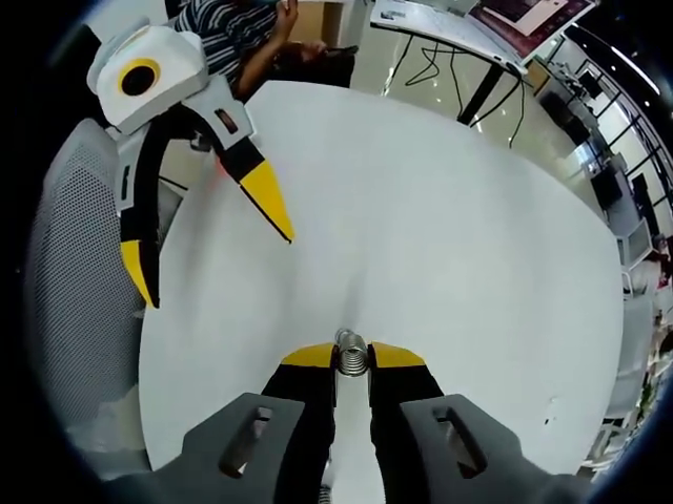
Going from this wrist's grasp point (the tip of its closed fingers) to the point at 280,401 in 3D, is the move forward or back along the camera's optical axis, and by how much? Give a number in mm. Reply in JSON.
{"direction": "back", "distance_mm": 70}

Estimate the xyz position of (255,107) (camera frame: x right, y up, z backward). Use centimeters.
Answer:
(-13.7, 21.5, -26.9)

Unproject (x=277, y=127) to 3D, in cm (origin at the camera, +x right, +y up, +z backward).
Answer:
(-9.1, 16.2, -25.6)

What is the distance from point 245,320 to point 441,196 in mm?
250

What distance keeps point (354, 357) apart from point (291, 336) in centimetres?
9.2

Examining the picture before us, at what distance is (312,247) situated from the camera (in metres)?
0.209

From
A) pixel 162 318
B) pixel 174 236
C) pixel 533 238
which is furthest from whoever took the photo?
pixel 533 238

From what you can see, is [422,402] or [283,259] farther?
[283,259]

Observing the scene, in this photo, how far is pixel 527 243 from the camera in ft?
0.798

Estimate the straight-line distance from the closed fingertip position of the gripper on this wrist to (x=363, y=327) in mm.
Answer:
66

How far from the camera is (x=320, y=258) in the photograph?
20.6cm

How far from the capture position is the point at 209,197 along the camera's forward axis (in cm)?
21.5

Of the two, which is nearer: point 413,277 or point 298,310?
point 298,310

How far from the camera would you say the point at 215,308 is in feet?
0.589

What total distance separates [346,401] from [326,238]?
0.155 meters

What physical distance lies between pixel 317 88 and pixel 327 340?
14.22 inches

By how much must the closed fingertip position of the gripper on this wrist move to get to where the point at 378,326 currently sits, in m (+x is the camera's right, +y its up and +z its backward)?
(0.026, -0.008, -0.066)

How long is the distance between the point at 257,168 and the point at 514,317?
11.97 inches

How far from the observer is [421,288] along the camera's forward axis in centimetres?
20.7

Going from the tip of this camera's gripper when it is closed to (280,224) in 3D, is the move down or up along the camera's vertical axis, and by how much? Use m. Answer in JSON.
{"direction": "up", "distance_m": 0.076}

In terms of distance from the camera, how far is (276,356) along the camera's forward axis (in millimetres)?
173

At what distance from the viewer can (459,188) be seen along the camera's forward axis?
254 millimetres

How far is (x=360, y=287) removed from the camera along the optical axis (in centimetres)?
20.1

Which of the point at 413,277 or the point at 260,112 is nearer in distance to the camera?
the point at 413,277

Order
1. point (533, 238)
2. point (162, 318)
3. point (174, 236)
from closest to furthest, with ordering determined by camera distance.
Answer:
point (162, 318)
point (174, 236)
point (533, 238)

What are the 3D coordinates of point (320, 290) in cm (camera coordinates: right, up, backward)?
(-2.2, -3.7, -19.7)

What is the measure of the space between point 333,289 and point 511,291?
217mm
